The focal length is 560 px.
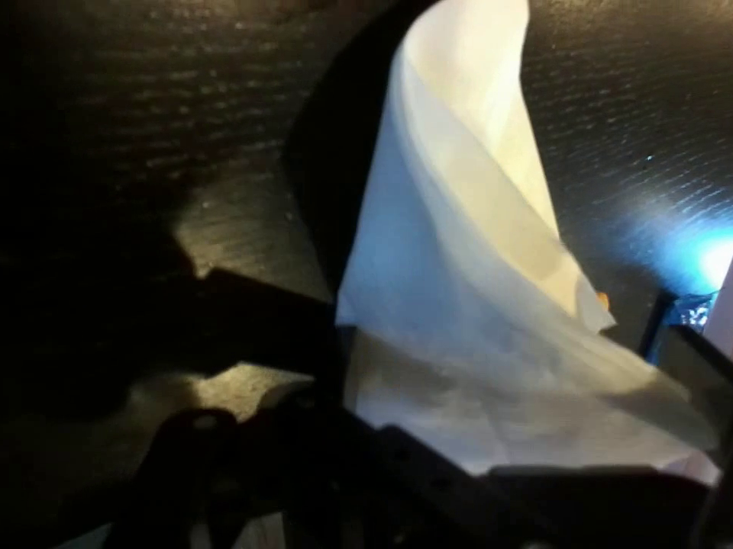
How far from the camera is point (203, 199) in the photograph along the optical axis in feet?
0.395

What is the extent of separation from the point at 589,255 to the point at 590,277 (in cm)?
1.4

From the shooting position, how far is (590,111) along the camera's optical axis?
0.645ft

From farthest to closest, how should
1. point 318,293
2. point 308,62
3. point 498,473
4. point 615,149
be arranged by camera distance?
1. point 615,149
2. point 318,293
3. point 308,62
4. point 498,473

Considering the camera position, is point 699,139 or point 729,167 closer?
point 699,139

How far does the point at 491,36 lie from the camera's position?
5.63 inches

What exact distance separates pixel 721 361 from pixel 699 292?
0.843 ft

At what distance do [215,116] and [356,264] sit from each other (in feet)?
0.173

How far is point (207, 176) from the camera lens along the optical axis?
119 millimetres

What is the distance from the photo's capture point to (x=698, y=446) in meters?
0.131

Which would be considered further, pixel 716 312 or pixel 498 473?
pixel 716 312

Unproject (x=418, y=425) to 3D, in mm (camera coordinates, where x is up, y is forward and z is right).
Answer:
(-42, 156, 14)

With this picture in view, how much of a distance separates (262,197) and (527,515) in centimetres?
8.7

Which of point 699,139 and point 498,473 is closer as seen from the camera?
point 498,473

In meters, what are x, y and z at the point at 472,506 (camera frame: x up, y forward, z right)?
(-0.032, 0.076, 0.015)

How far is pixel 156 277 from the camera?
0.397 feet

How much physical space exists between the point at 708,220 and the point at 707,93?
0.298 feet

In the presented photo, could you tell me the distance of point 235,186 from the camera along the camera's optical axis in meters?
0.124

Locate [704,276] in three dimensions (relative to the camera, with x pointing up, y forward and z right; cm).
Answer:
(-0.1, 34.3, 21.5)

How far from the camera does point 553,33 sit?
0.552 ft

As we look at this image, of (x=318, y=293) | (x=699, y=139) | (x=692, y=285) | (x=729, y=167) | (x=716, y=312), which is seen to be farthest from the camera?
(x=716, y=312)

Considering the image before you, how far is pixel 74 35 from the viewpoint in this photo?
0.096 meters

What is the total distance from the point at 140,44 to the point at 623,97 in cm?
17.4
